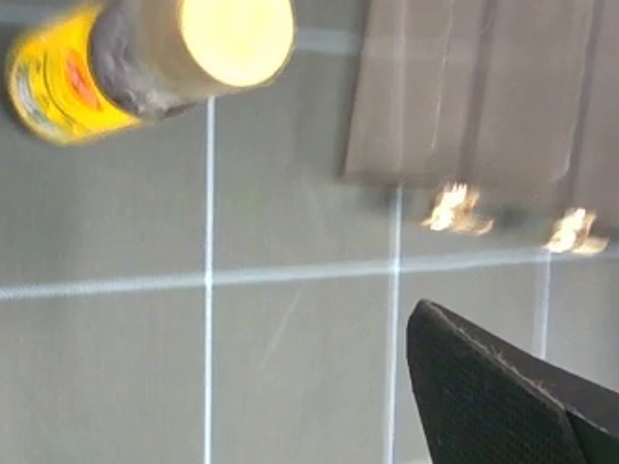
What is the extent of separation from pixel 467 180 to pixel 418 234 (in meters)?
0.04

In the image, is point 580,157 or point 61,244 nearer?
point 61,244

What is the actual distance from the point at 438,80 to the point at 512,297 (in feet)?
0.43

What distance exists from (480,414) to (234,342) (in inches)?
9.05

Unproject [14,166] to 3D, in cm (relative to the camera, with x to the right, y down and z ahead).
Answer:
(-11.5, -2.6, 27.8)

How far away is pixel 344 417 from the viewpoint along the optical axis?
37.8cm

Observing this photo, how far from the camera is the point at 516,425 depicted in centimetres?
10.7

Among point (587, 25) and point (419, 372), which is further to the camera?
point (587, 25)

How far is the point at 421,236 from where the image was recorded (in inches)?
15.64

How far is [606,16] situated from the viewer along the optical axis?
464 mm

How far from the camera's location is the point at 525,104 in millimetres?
432

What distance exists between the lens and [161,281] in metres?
0.32

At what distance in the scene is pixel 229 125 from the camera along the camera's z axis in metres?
0.33

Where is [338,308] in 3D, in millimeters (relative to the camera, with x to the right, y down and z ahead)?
(13, 38, 371)

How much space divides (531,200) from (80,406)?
0.28 m

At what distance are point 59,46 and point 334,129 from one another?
0.17 m

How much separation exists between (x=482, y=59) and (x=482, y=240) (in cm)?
9.7

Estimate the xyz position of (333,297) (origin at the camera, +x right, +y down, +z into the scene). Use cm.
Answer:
(1.1, 3.2, 36.8)

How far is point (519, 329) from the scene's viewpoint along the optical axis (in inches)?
17.49

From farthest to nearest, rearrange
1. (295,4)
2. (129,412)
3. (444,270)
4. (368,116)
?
(444,270) → (368,116) → (295,4) → (129,412)

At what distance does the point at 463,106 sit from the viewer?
0.41 meters

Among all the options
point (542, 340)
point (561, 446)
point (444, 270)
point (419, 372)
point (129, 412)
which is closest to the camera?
point (561, 446)

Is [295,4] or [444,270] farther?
[444,270]
